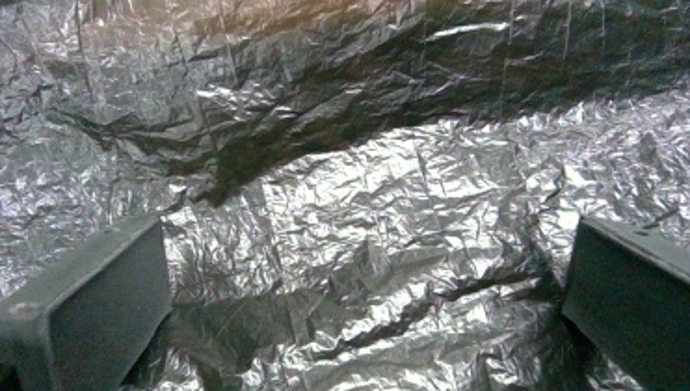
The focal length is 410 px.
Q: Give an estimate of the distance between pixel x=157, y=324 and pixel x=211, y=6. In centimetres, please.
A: 11 centimetres.
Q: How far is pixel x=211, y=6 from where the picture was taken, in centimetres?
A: 14 centimetres.
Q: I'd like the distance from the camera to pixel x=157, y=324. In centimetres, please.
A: 8 centimetres.
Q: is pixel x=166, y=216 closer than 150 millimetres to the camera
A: Yes.
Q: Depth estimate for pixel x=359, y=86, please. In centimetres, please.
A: 13 centimetres.
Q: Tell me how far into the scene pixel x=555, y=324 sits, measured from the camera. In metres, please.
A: 0.10 metres.
